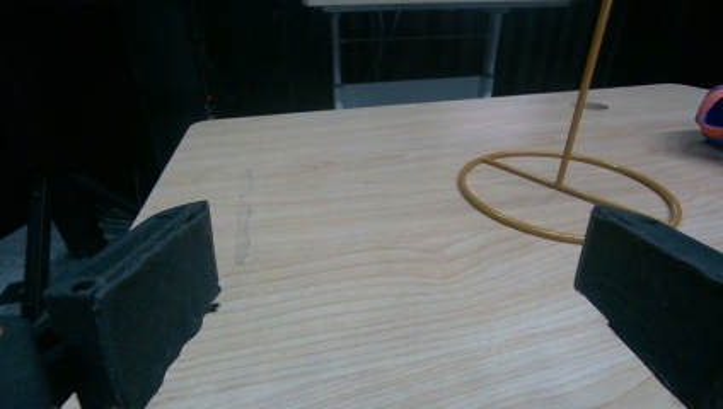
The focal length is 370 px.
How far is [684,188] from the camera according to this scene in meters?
0.30

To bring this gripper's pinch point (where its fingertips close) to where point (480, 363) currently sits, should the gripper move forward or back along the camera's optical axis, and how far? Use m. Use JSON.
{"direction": "forward", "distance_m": 0.048}

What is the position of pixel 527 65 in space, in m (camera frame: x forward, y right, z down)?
(2.298, 1.036, -0.871)

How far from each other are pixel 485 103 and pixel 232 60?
5.167ft

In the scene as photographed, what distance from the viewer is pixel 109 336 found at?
56 mm

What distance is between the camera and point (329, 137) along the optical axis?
1.441 feet

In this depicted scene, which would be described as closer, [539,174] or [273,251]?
[273,251]

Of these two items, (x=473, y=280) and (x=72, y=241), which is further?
(x=72, y=241)

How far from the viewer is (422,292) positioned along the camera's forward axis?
0.20m

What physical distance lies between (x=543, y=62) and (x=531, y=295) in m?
2.55

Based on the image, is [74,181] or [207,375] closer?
[207,375]

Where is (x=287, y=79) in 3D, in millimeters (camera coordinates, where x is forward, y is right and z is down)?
(1581, -318, -538)

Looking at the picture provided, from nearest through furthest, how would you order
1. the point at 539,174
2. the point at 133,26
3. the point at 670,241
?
the point at 670,241
the point at 539,174
the point at 133,26

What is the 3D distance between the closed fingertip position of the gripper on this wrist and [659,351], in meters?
0.07

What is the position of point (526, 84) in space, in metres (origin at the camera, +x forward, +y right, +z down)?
(2.361, 1.053, -0.774)

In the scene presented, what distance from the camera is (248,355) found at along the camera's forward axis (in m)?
0.17

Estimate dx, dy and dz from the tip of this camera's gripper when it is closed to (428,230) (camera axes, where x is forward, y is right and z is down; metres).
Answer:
(0.143, 0.037, 0.011)

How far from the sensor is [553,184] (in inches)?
12.06

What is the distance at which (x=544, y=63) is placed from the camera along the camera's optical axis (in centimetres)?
232.4

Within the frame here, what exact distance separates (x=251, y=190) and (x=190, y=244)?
9.80 inches

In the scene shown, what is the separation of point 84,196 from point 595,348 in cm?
146.1

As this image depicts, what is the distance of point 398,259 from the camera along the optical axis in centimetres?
22.8

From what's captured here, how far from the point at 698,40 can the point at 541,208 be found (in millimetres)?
1469

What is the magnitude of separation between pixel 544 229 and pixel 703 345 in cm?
19.7

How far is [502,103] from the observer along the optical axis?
558 millimetres

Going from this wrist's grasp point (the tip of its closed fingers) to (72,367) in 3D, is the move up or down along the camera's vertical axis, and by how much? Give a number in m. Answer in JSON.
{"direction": "down", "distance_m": 0.017}

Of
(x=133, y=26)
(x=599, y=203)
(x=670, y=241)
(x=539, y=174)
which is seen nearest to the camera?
(x=670, y=241)
